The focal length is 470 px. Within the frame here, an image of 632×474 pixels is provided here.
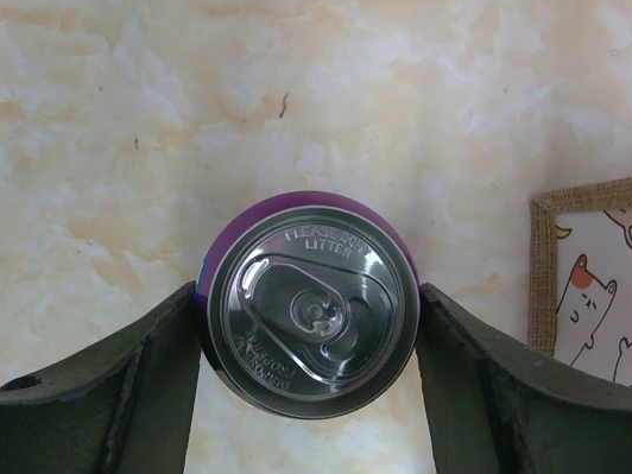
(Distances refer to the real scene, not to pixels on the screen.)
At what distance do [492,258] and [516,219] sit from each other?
0.024 m

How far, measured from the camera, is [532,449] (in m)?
0.068

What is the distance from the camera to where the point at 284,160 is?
237mm

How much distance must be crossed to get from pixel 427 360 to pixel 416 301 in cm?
1.8

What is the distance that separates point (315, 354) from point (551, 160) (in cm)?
18.6

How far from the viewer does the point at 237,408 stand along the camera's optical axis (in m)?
0.227

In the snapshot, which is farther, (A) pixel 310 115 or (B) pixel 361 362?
(A) pixel 310 115

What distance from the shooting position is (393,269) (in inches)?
4.87

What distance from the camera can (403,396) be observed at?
9.07 inches

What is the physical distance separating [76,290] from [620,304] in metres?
0.244

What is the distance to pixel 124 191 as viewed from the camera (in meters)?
0.232

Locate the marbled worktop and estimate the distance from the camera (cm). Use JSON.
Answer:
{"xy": [65, 130], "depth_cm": 23.3}

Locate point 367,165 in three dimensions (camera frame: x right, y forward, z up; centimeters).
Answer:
(2.6, 23.8, 3.6)

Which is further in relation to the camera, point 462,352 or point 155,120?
point 155,120

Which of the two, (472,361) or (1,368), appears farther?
(1,368)

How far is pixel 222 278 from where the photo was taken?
4.81 inches

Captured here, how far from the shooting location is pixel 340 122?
239 millimetres

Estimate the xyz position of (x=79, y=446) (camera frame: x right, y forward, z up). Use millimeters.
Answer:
(-34, 65, -30)
